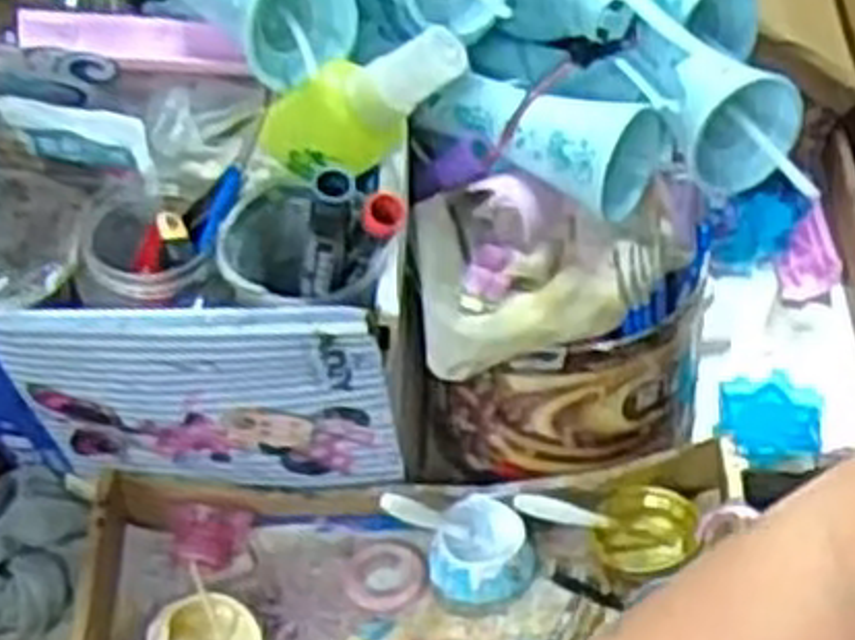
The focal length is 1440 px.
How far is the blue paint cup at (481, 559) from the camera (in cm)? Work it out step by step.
Endpoints: (480, 493), (480, 612)
Real span ≈ 5.4 cm
Span in the image = 612 − 493 = 119 px
Depth = focal length × real span / span in the image = 1440 × 5.4 / 119 = 65.3 cm
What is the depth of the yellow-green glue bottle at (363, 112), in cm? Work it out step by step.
Endpoints: (273, 167), (457, 38)
Real span ≈ 8.6 cm
Span in the image = √((457 − 273)² + (167 − 38)²) = 225 px
Depth = focal length × real span / span in the image = 1440 × 8.6 / 225 = 55.0 cm
